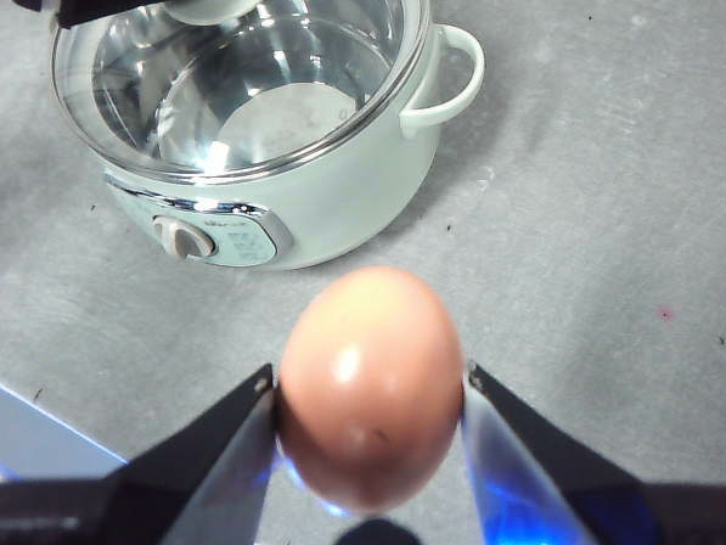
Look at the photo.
- the brown-orange egg at (371, 360) camera distance: 109 millimeters
- farther from camera (the pot at (337, 189) vs the surface at (640, 49)): the surface at (640, 49)
- measured depth of the lid at (252, 91): 478 millimeters
- the surface at (231, 512) distance from viewpoint: 97 millimeters
- the lid at (252, 91) / the brown-orange egg at (371, 360) distance: 419 millimeters
- the surface at (287, 73) observed depth: 475 millimeters
- distance from the surface at (231, 512) to the pot at (337, 189): 249 millimeters
